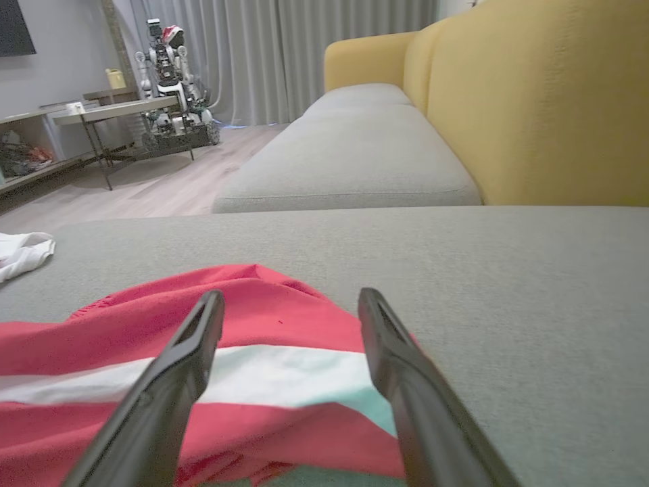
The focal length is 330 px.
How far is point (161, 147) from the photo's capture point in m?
2.513

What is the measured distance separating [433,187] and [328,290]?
1.359 ft

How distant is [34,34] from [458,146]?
2918 mm

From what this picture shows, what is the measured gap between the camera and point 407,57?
84.20 inches

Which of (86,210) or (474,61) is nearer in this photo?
(474,61)

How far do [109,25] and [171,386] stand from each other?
11.838 ft

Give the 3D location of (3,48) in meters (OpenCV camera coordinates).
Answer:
(-2.010, -1.235, 1.824)

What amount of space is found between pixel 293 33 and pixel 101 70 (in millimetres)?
1724

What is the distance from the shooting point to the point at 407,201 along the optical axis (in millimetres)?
641

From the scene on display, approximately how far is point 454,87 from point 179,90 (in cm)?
226.0

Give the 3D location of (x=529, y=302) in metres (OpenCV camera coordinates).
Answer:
(0.156, 0.045, 0.276)

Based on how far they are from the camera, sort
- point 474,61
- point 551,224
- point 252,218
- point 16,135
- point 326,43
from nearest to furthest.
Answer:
point 551,224 → point 252,218 → point 474,61 → point 16,135 → point 326,43

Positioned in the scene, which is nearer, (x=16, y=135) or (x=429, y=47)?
(x=429, y=47)

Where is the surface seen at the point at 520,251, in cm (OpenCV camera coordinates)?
(18.4, 0.8, 33.9)

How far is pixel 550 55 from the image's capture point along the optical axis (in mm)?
471

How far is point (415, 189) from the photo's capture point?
0.633 m

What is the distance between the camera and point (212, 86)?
3.352 metres

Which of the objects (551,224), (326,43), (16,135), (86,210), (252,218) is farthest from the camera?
(326,43)

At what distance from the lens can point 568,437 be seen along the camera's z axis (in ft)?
0.615

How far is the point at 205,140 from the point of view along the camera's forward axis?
2668 millimetres

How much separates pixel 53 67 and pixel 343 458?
3204mm

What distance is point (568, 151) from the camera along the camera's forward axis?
50.6 cm

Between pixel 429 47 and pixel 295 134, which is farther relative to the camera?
pixel 429 47
